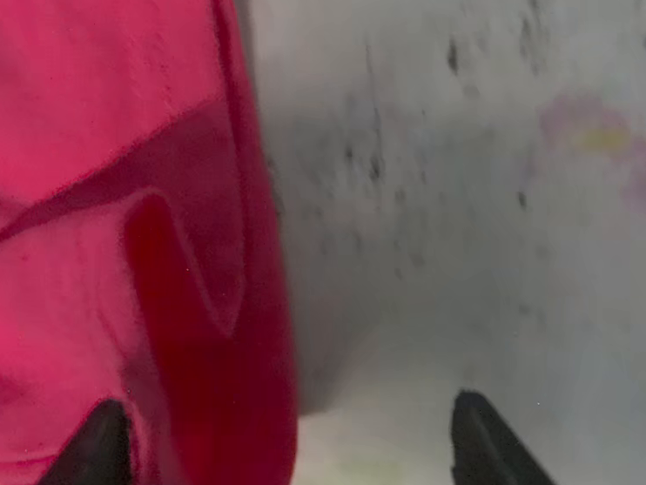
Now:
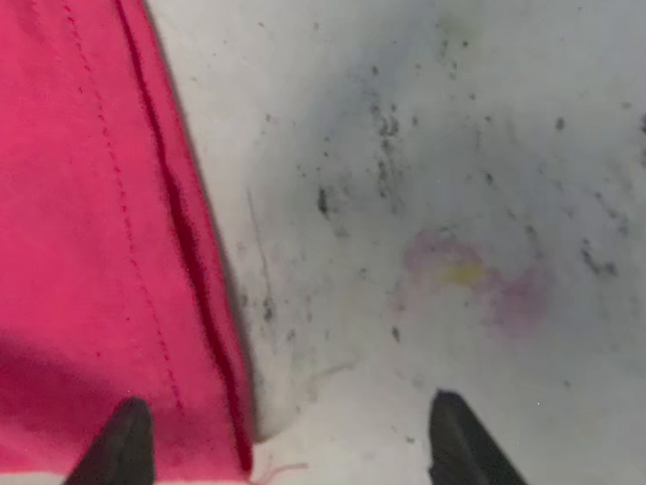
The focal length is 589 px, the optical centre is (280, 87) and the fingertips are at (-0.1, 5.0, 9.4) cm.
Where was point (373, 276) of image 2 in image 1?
[502, 138]
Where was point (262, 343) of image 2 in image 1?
[365, 203]
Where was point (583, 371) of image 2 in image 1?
out of view
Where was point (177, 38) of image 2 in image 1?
out of view
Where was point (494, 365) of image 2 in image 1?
[629, 236]
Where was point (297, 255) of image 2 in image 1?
[416, 111]
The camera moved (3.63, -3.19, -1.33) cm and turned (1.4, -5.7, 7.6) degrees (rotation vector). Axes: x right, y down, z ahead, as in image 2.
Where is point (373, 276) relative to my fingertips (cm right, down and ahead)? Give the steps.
In image 1: (502, 138)
Lens distortion: small
Without the rotation = (502, 138) rotated by (-1.4, 5.7, -7.6) degrees = (578, 120)
Parallax in x = 578 - 373 = 205 px
Pixels from centre = 578 - 280 = 298 px
Depth = (focal length * move right - pixels from centre * move ahead) / parallax = (589 * 3.63 - 298 * (-1.33)) / 205 = (2138.07 - (-396.34)) / 205 = 2534.41 / 205 = 12.4 cm
Right of the camera ~ 2.0 cm
Down from the camera ~ 3.7 cm
Offset = (right, down, depth) - fingertips = (2.0, 3.7, 12.4) - (-0.1, 5.0, 9.4) = (2.1, -1.3, 3.0) cm
Would the fingertips close on that exact spot? no
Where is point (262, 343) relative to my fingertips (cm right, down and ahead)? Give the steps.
In image 1: (365, 203)
Lens distortion: small
Without the rotation = (365, 203) rotated by (-1.4, 5.7, -7.6) degrees = (442, 204)
Parallax in x = 442 - 262 = 180 px
Pixels from centre = 442 - 280 = 162 px
Depth = (focal length * move right - pixels from centre * move ahead) / parallax = (589 * 3.63 - 162 * (-1.33)) / 180 = (2138.07 - (-215.46)) / 180 = 2353.53 / 180 = 13.1 cm
Right of the camera ~ -0.4 cm
Down from the camera ~ 5.3 cm
Offset = (right, down, depth) - fingertips = (-0.4, 5.3, 13.1) - (-0.1, 5.0, 9.4) = (-0.3, 0.3, 3.7) cm
Would the fingertips close on that exact spot? no
